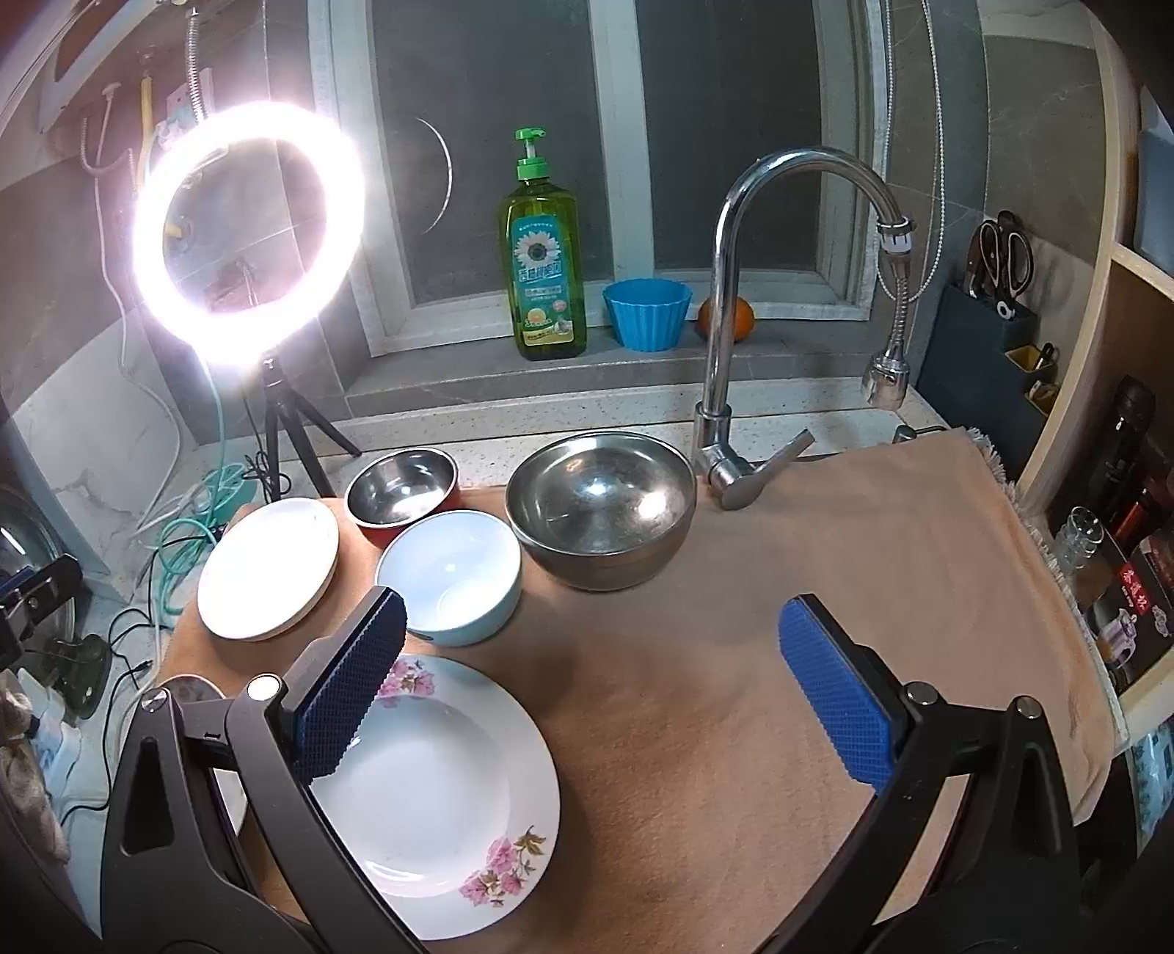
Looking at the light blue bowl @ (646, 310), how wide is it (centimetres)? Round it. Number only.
9
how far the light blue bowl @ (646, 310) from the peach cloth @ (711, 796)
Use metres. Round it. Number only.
0.47
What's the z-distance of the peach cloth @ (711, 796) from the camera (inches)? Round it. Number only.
8
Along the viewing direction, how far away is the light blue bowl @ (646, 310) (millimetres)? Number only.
488
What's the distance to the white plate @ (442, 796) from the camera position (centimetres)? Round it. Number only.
21
